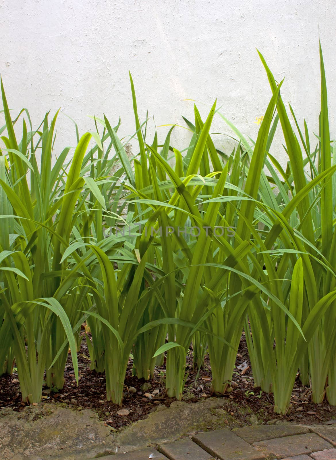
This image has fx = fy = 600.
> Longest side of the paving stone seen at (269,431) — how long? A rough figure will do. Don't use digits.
twenty centimetres
